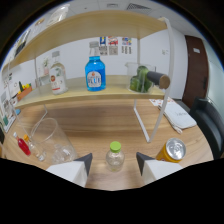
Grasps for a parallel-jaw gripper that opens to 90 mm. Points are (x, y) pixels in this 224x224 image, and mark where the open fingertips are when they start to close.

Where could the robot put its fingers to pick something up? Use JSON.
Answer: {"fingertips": [[104, 146], [124, 166]]}

